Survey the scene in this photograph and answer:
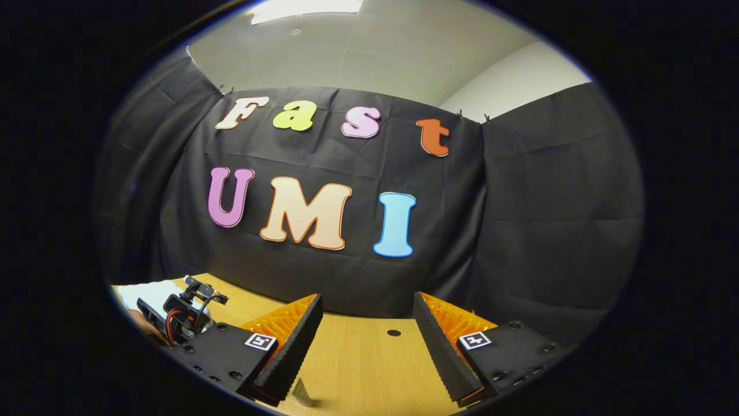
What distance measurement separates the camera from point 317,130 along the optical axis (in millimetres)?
833

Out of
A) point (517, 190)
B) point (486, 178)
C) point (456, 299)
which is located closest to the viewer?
point (517, 190)

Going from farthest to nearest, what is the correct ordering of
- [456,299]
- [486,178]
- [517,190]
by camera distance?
[486,178], [456,299], [517,190]

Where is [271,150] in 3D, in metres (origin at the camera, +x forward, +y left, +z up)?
(0.767, 0.486, 0.347)

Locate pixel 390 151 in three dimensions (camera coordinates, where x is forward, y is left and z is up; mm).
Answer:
(856, -99, 340)

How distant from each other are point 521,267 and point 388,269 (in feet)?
1.93

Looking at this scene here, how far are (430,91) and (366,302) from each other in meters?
2.88

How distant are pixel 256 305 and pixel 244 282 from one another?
14.9 centimetres

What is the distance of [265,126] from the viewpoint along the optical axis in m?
0.79

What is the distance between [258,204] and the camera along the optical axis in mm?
708

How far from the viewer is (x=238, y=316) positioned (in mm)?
453

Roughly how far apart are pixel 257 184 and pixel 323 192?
0.32 meters

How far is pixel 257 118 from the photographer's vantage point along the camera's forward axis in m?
0.80

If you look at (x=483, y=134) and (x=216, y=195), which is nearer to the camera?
(x=216, y=195)

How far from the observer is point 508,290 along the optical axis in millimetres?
557

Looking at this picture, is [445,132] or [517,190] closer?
[517,190]

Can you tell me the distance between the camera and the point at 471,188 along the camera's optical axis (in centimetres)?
85.7

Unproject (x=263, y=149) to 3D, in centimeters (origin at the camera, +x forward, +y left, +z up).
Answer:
(75.9, 53.3, 35.5)

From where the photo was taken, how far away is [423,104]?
95.9cm

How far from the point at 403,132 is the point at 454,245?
70.8 centimetres

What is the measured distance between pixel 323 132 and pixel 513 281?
3.918 feet

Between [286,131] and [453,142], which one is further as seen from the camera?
[453,142]

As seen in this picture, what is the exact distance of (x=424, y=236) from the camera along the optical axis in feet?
2.58
